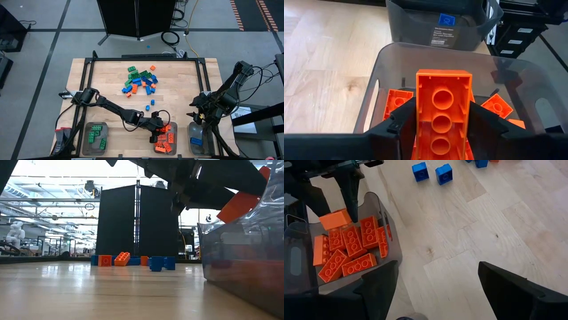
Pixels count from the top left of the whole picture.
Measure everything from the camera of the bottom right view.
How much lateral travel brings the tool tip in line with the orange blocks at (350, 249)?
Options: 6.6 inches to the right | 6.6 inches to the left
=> 6.6 inches to the left
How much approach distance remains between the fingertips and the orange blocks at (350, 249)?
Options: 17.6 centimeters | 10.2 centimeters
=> 17.6 centimeters
